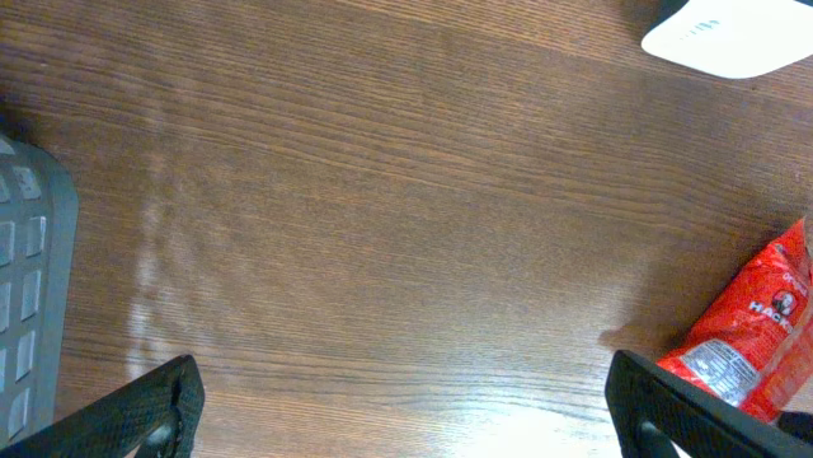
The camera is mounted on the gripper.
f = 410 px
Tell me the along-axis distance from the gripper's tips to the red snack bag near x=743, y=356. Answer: Approx. 15.7 cm
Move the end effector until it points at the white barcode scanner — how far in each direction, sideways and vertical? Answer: 19.8 cm to the right / 6.7 cm up
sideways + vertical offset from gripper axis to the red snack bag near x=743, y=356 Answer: 24.6 cm to the right / 14.2 cm down
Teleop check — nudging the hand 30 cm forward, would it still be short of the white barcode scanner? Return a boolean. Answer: False
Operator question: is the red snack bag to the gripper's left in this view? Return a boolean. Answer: False
